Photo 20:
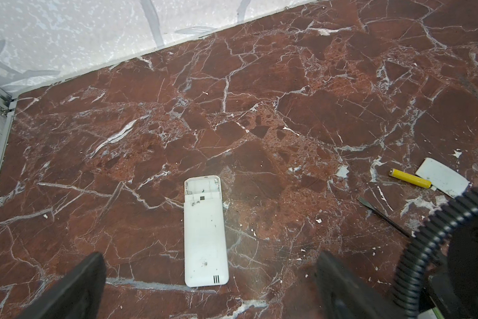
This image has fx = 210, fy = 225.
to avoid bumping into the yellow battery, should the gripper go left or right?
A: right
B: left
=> B: left
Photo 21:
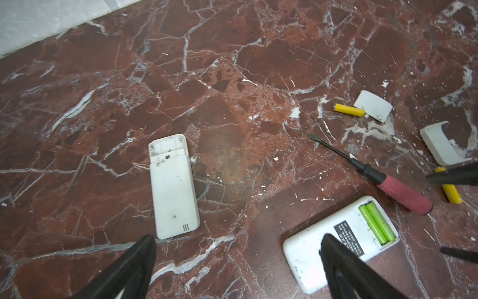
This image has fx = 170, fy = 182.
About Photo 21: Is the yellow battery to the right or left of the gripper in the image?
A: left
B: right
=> B: right
